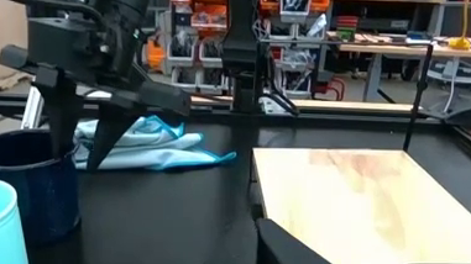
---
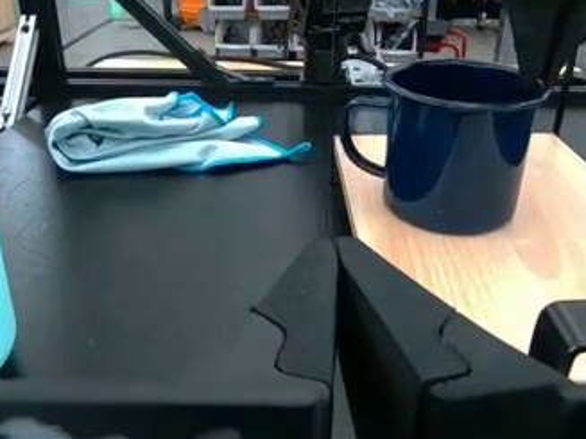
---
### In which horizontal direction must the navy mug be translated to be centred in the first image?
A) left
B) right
B

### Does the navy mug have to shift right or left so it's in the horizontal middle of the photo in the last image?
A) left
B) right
A

